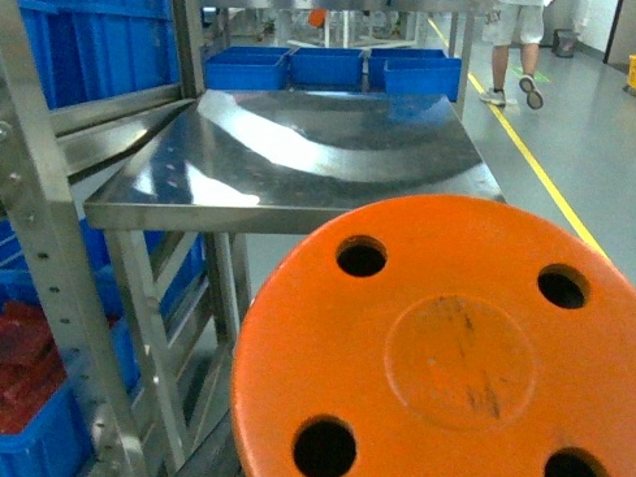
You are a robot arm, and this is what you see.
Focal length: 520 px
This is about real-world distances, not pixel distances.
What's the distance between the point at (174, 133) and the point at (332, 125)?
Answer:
28.2 cm
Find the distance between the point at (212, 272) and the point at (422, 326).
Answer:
135.6 cm
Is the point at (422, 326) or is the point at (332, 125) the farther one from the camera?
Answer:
The point at (332, 125)
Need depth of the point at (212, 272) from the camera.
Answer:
139.9 cm
